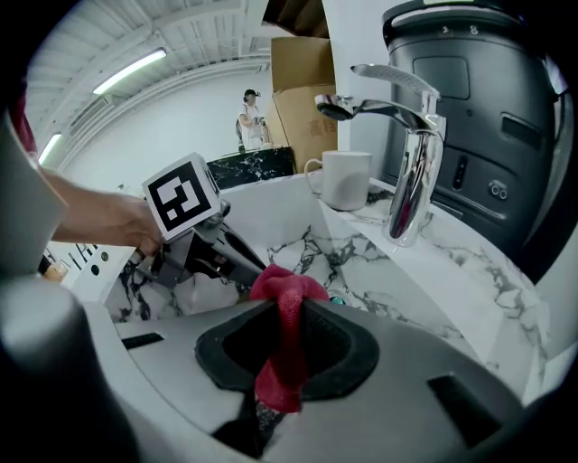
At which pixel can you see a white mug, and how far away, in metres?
[348,180], 0.191 metres

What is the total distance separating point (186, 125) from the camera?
5.978 feet

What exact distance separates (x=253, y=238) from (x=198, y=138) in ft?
9.757

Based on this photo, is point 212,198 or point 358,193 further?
point 358,193

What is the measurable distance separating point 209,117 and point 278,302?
319.6cm

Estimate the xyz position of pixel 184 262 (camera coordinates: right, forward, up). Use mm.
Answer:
(-110, 120, -34)

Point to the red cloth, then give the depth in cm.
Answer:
[287, 340], 8.6 cm

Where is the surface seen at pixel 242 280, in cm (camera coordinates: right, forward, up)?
(-6.5, 17.5, -6.9)

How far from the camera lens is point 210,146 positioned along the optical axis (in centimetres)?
218.2

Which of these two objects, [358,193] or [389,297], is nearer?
[389,297]

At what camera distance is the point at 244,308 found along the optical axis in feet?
0.263

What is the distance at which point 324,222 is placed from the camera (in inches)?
11.02

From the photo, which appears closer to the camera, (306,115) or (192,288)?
(192,288)

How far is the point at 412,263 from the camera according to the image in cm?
12.2

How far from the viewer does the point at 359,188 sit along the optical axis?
0.199 m

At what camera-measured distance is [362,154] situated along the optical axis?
0.562 feet

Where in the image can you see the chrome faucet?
(411, 153)

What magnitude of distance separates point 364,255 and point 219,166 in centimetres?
68.9

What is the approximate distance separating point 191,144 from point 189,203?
312.0 cm

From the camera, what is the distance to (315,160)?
219mm
